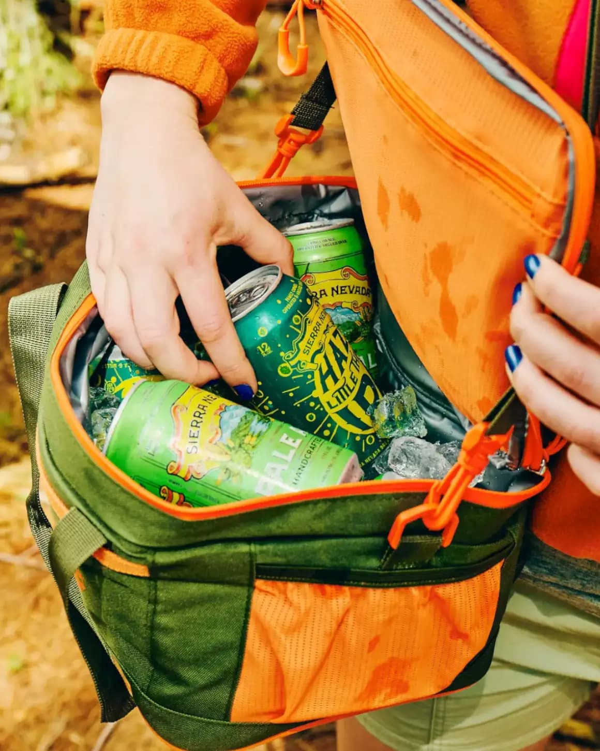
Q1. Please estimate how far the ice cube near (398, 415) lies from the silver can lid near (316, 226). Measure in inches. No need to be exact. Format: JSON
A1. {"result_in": 5}

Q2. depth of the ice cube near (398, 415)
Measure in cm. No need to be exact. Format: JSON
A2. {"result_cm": 60}

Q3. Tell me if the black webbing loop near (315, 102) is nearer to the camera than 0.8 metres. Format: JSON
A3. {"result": true}

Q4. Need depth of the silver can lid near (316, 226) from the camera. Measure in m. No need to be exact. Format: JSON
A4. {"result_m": 0.63}

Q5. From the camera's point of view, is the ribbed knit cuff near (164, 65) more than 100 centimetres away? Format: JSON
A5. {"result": false}

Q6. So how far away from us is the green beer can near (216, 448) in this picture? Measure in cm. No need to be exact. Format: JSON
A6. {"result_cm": 52}

